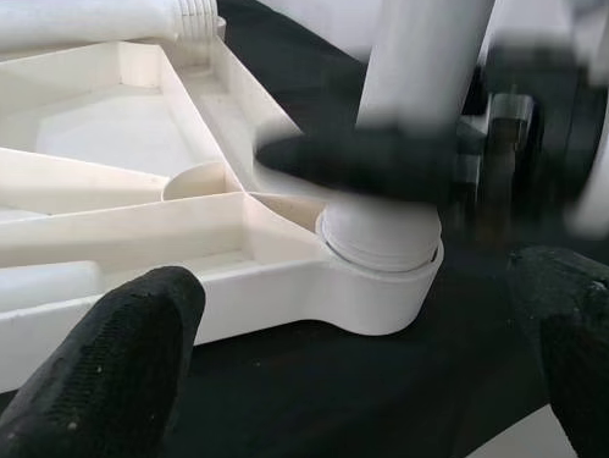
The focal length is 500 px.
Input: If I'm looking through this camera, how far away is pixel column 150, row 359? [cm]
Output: About 7.6 cm
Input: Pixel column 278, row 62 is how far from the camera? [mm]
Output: About 498 mm
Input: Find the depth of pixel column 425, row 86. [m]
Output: About 0.164 m
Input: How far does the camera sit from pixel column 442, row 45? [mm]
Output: About 158 mm
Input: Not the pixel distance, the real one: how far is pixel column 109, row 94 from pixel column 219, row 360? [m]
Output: About 0.254 m
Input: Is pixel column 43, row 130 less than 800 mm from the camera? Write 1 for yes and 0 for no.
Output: 1
